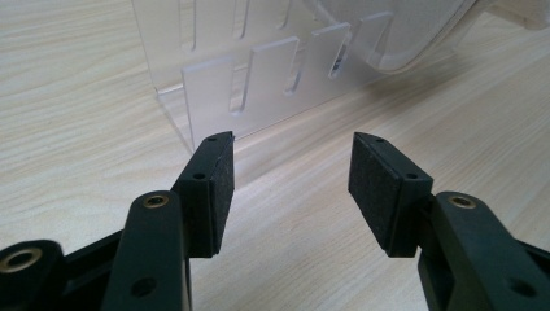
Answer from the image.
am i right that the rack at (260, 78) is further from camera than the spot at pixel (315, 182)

Nope.

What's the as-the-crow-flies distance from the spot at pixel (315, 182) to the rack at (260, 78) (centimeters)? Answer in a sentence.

The straight-line distance between the spot at pixel (315, 182) and the rack at (260, 78) is 7.3 centimeters.

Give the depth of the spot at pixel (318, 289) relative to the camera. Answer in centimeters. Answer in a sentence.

From the viewpoint of this photo, the spot at pixel (318, 289) is 14.3 centimeters away.

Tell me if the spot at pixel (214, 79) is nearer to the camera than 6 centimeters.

Nope.

